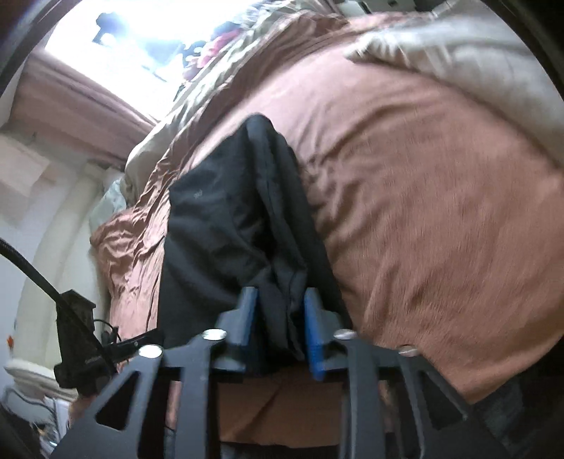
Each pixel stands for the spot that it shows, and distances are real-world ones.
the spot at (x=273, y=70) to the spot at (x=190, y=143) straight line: 435 mm
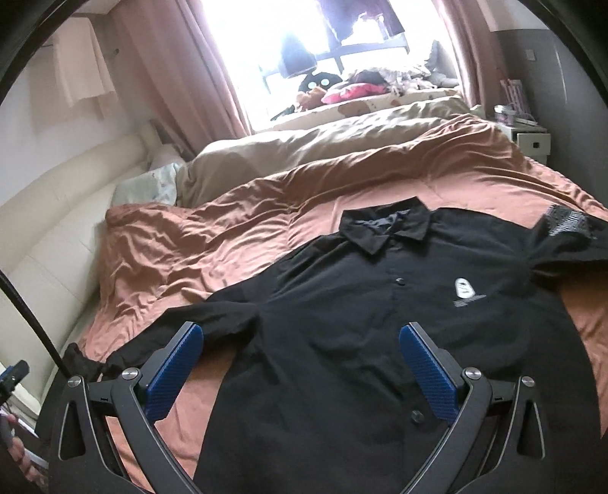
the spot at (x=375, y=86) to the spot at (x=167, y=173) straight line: 1379 mm
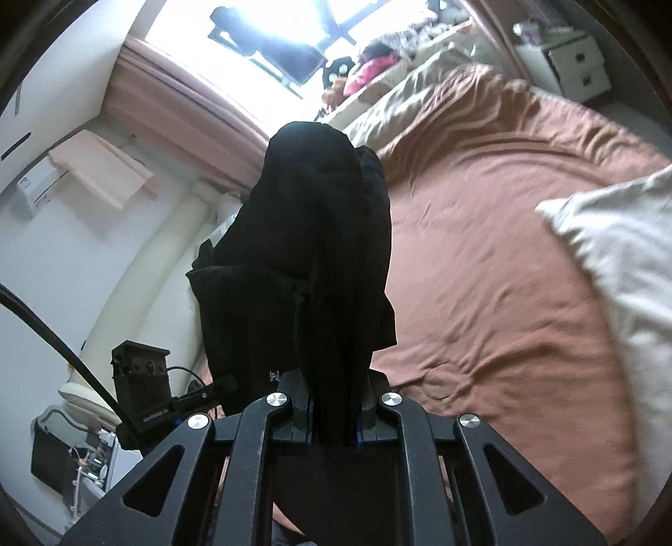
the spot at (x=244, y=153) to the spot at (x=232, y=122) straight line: 245 mm
